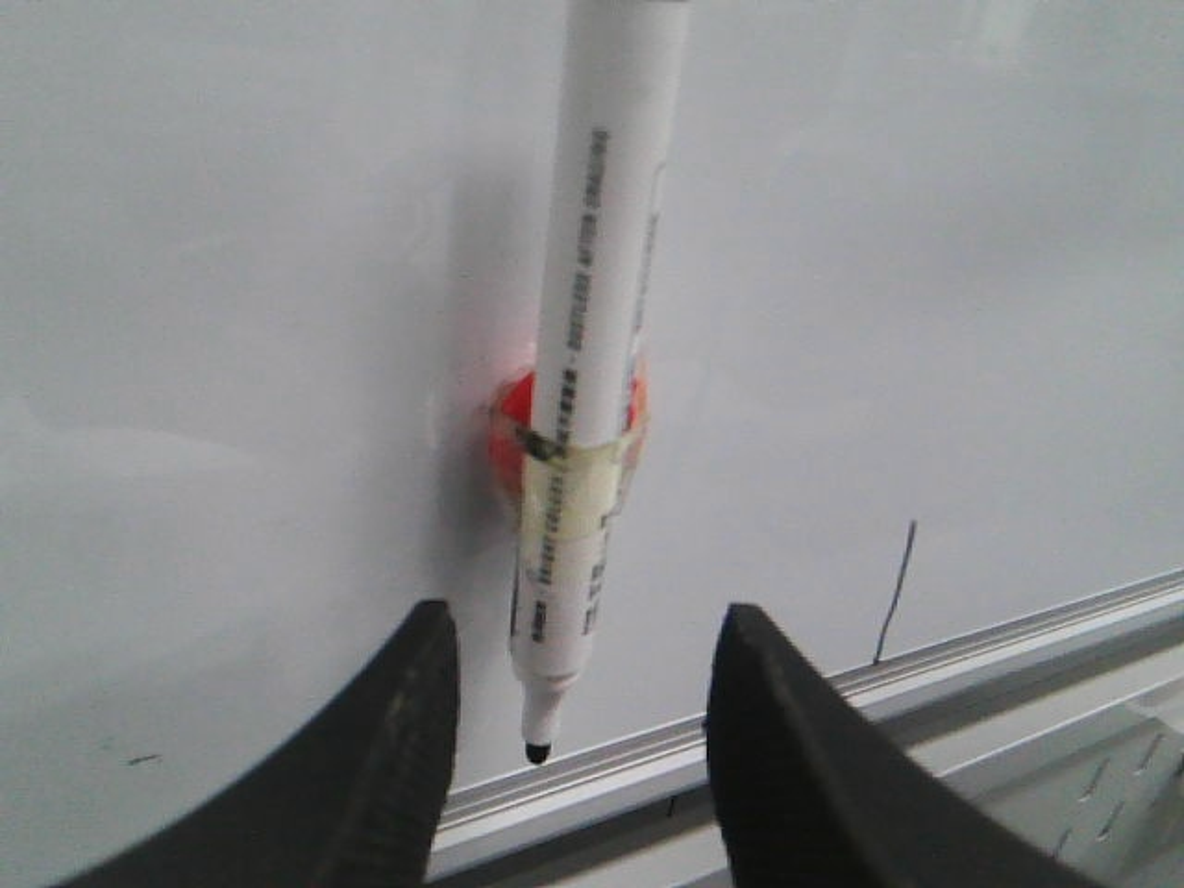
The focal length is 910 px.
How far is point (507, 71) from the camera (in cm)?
13.1
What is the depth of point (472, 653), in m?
0.18
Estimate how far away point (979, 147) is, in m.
0.18
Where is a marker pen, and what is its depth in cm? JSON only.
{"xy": [622, 60], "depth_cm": 11.2}
